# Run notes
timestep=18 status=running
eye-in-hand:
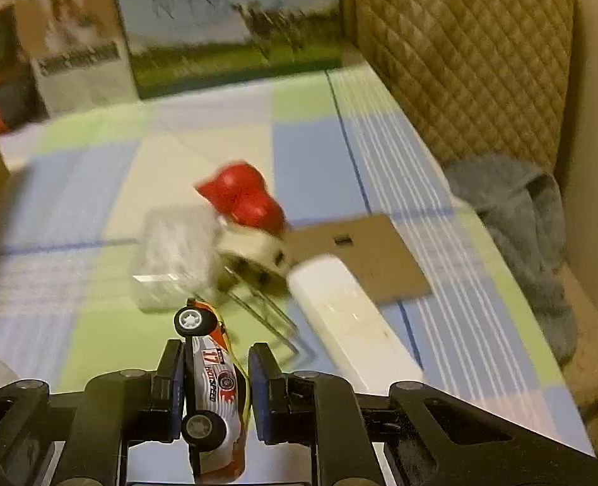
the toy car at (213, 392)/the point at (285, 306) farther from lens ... point at (285, 306)
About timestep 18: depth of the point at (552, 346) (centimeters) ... 59.2
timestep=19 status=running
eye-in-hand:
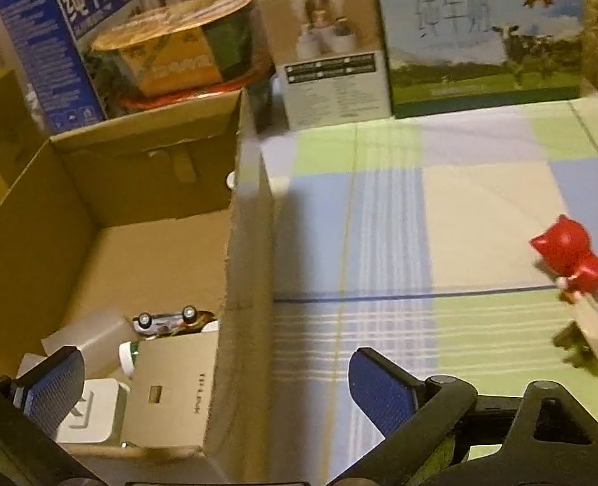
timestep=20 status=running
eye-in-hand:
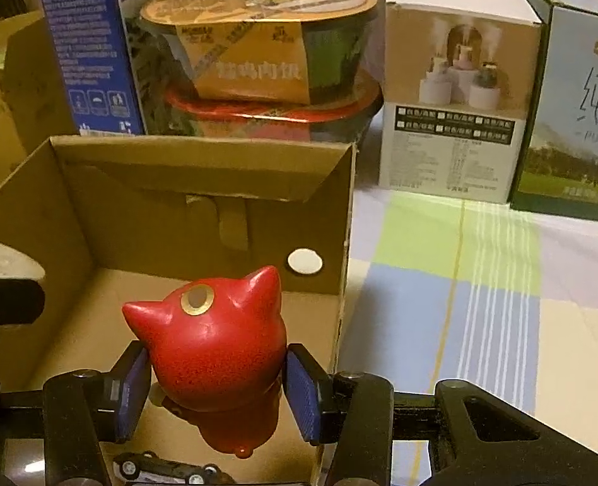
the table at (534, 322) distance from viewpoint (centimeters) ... 32.9
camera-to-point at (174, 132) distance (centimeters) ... 46.6
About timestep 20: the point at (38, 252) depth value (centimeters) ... 29.3
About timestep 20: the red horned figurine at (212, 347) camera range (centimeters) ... 12.1
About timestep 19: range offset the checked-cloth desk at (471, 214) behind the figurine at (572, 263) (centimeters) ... 10.1
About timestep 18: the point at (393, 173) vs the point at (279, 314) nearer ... point at (279, 314)
